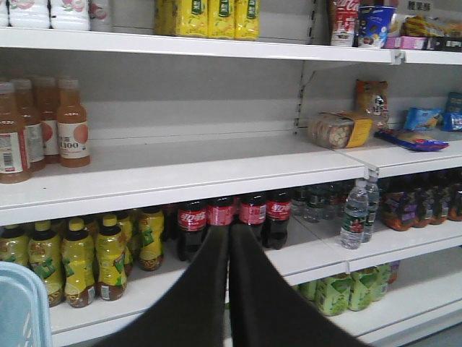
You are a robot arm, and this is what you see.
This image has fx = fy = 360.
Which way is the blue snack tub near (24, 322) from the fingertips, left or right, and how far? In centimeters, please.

Left 19.1cm.

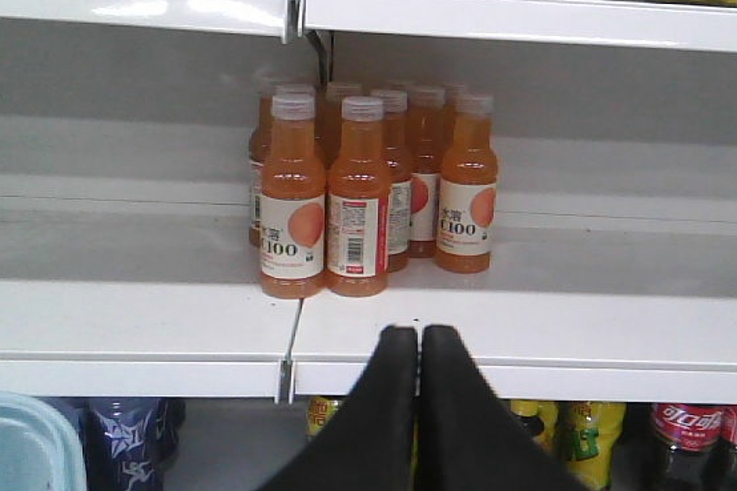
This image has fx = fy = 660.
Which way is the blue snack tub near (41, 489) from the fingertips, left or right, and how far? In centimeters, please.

Left 19.6cm.

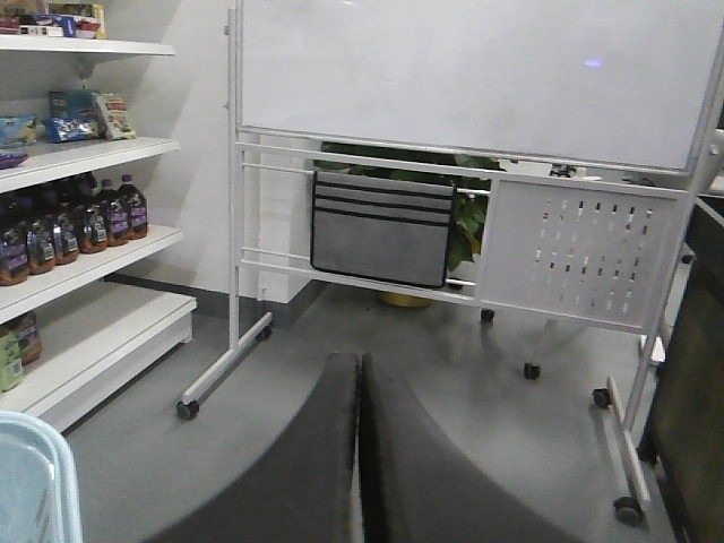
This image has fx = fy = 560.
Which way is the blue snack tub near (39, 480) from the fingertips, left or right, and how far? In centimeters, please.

Left 19.7cm.

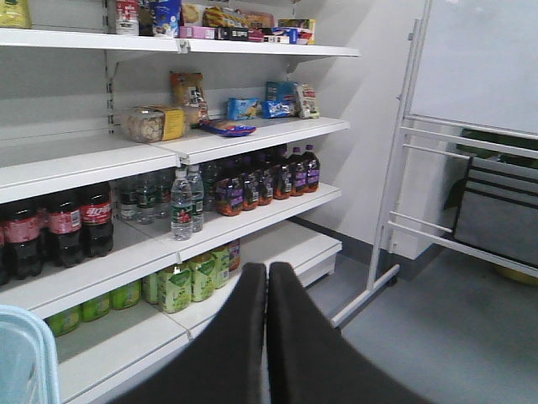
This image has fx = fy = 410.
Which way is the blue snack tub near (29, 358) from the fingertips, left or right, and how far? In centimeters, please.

Left 19.6cm.

